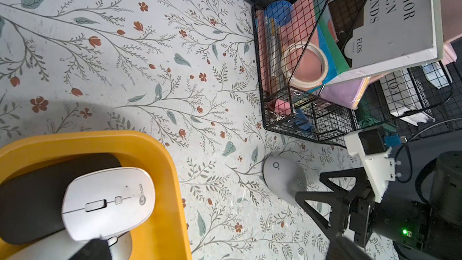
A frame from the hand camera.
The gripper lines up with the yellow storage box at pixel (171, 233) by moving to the left.
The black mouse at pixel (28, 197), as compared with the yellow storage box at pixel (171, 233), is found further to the left in the image.
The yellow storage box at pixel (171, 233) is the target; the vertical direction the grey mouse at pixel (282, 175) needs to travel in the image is down.
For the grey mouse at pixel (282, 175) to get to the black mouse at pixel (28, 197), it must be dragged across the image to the left.
